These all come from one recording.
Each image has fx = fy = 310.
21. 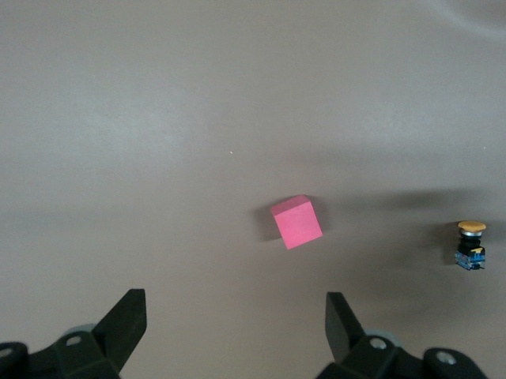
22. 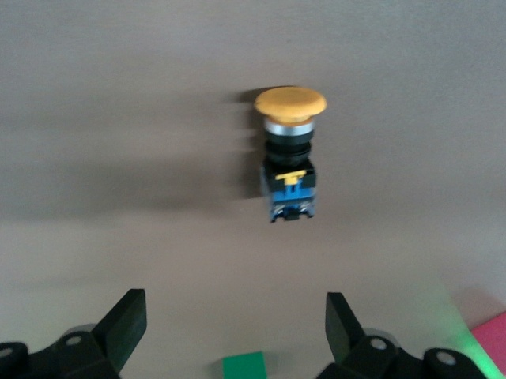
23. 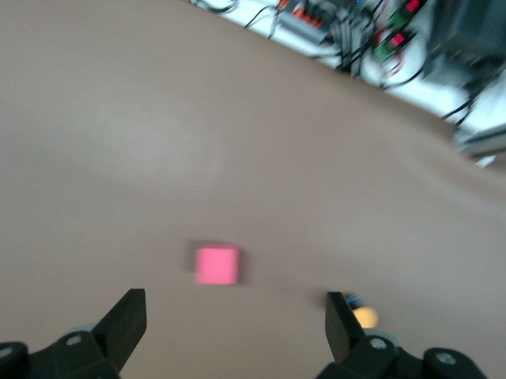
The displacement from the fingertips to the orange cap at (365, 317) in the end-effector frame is 18.9 centimetres right, 17.0 centimetres down and 31.8 centimetres forward.
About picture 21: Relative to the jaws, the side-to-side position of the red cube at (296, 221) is 7.3 centimetres right.
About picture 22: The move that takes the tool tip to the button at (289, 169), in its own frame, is 3.0 centimetres right, 7.4 centimetres up and 2.2 centimetres forward.
